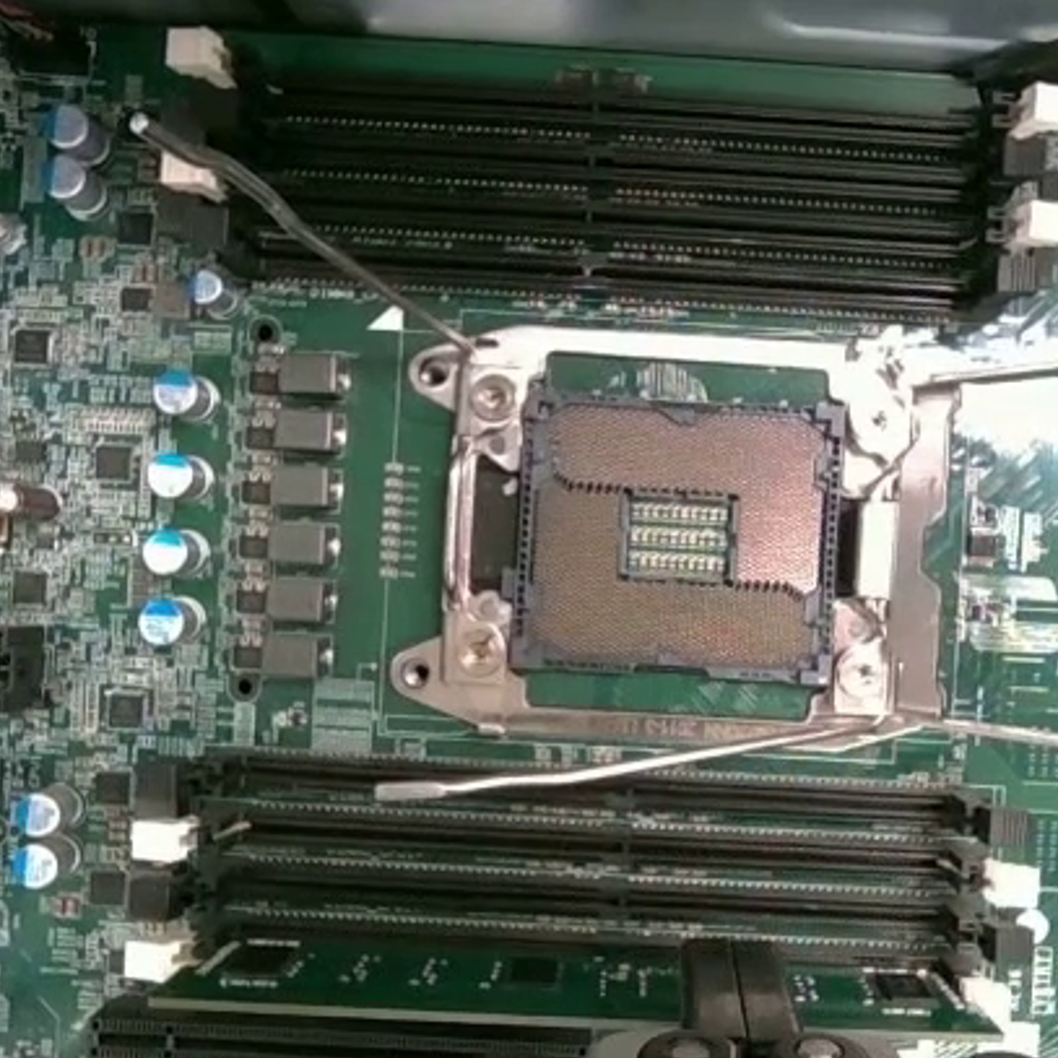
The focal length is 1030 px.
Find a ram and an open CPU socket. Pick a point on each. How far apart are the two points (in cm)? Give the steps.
Ram: pixel (451, 976), depth ≈ 17.7 cm
Open CPU socket: pixel (645, 544), depth ≈ 19.1 cm
Difference across the image ≈ 8.3 cm
Depth difference = 19.1 - 17.7 = 1.4 cm
Distance = sqrt(difference across the image^2 + depth difference^2) = sqrt(8.3^2 + 1.4^2) = 8.4 cm
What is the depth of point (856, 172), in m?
0.191
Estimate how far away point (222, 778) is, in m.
0.182
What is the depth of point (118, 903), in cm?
19.1
